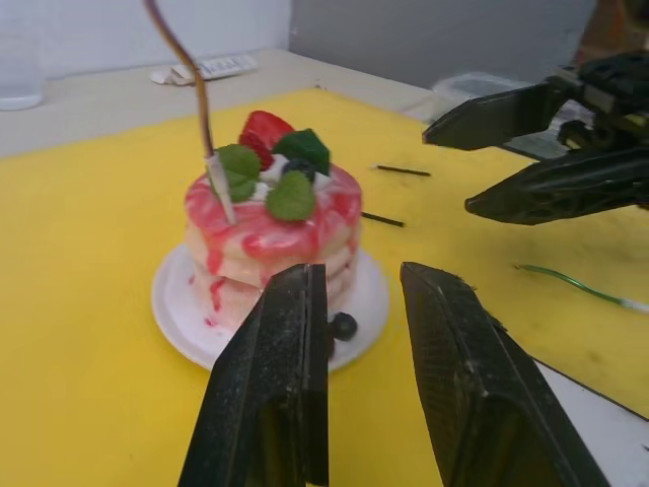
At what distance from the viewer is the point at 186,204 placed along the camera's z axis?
173mm

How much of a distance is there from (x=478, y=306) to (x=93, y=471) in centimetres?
14.0

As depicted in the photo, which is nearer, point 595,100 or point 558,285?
point 595,100

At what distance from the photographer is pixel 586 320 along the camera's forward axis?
225 mm

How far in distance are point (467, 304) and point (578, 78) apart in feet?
0.581

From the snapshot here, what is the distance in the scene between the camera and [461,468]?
0.067 m

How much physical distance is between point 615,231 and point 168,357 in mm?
329

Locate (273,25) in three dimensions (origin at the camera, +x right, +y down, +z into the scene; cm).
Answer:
(-10.3, -45.6, 83.1)

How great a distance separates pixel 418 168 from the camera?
369 mm

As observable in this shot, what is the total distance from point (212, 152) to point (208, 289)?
2.56 inches

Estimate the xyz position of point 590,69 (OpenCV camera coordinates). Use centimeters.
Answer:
(12.4, -8.1, 18.3)

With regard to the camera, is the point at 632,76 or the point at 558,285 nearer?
the point at 632,76

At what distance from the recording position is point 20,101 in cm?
44.4

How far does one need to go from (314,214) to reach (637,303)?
214 mm

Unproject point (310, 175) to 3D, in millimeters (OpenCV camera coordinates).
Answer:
(-5, -28, 164)

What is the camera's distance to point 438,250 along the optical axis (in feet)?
0.875

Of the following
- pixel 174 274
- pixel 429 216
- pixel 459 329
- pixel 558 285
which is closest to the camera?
pixel 459 329

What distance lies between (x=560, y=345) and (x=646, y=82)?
128mm

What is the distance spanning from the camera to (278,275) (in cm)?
8.4

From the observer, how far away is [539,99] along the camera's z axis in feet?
0.688

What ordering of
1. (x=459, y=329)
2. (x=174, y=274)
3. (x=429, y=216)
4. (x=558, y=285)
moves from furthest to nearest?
1. (x=429, y=216)
2. (x=558, y=285)
3. (x=174, y=274)
4. (x=459, y=329)

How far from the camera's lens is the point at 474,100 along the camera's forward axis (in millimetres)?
214

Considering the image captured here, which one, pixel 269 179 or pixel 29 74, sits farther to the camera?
pixel 29 74
